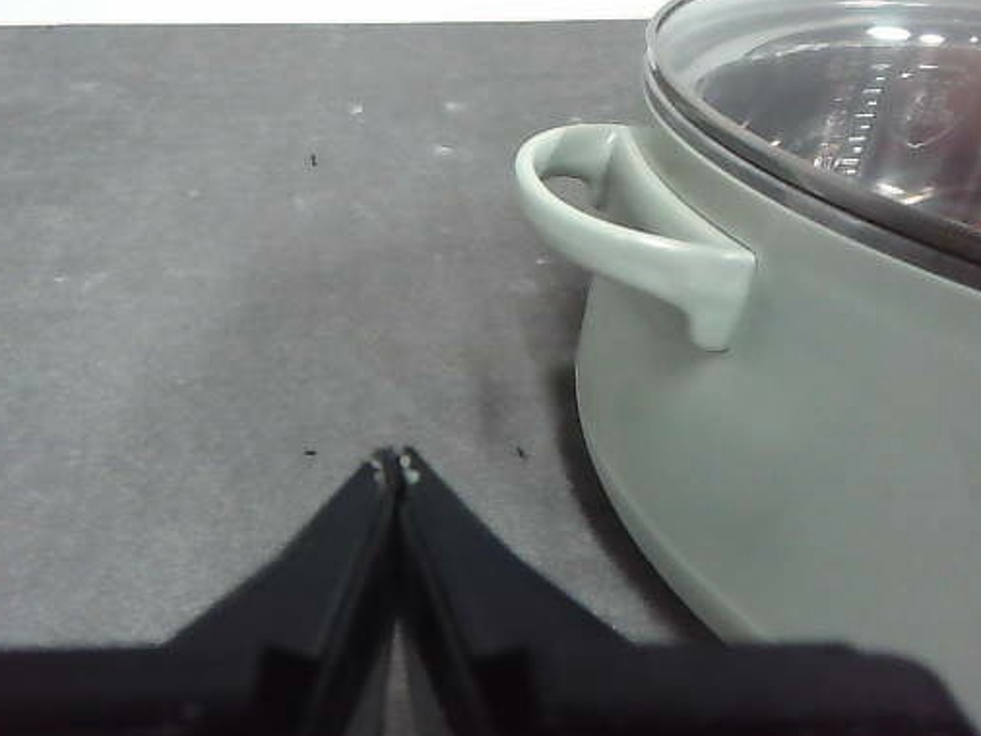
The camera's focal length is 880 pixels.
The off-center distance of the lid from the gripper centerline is 156 millimetres right.
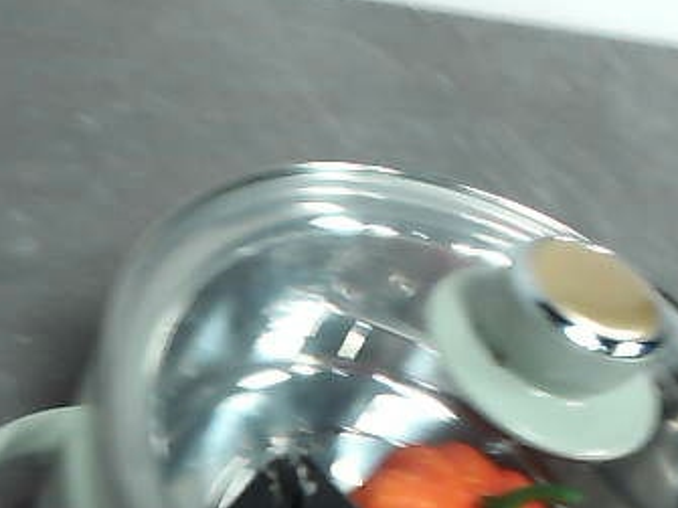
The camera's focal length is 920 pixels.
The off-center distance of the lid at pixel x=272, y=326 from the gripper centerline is 7 millimetres left.
